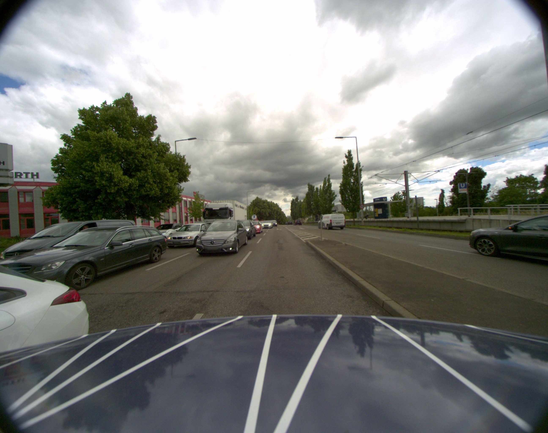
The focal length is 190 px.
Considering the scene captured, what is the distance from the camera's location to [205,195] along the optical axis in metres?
55.4

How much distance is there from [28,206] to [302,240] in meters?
35.7

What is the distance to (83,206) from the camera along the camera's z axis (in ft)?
41.7

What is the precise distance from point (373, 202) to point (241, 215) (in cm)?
2093

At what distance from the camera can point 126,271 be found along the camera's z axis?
604 centimetres

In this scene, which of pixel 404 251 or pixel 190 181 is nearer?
pixel 404 251

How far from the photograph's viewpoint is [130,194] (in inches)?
536

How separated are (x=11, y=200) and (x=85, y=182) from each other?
872 inches

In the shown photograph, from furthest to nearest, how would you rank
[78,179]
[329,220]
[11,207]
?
[11,207]
[329,220]
[78,179]

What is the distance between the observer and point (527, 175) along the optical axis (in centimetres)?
5250

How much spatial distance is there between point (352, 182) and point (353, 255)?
20.5m

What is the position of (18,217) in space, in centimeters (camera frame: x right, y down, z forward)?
(-3241, -20, 2432)

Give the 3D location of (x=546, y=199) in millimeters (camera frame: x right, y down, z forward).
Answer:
(36394, -2575, 25788)

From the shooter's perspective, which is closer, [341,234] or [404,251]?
[404,251]

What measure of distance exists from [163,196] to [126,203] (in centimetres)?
263

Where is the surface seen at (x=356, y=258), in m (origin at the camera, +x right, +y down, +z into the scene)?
(2.86, 1.40, 6.76)

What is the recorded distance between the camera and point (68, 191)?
1256cm

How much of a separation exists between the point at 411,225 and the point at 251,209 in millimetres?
58032

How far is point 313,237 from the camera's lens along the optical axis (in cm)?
1538

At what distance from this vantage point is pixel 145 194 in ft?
46.1

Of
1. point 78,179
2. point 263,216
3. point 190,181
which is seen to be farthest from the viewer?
point 263,216

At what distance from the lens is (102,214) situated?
44.9 ft

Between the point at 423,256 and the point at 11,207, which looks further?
the point at 11,207
